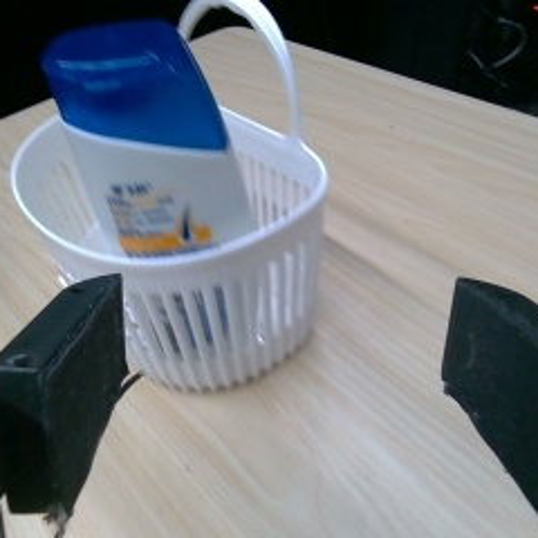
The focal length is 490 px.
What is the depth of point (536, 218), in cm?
31.7
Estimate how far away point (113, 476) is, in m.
0.226
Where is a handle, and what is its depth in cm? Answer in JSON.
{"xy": [265, 28], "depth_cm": 20.0}
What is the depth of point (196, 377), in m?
0.238
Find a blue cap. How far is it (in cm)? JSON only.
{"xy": [131, 88], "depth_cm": 14.6}
